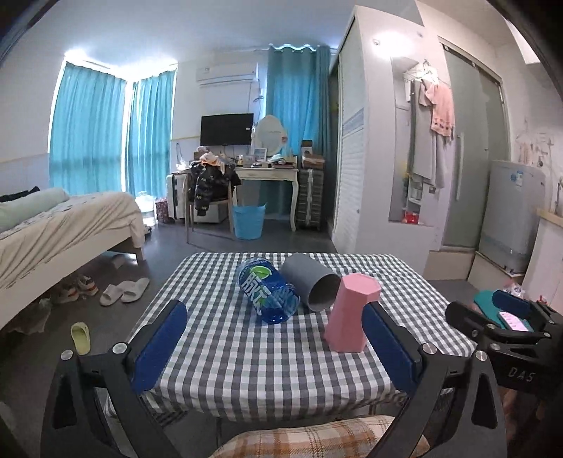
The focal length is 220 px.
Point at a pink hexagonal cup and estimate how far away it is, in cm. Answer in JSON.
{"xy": [345, 336], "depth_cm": 24.7}
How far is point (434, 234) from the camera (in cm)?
126.9
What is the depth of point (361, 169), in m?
1.256
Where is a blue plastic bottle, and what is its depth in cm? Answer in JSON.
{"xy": [274, 299], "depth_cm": 29.2}
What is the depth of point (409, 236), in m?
1.257
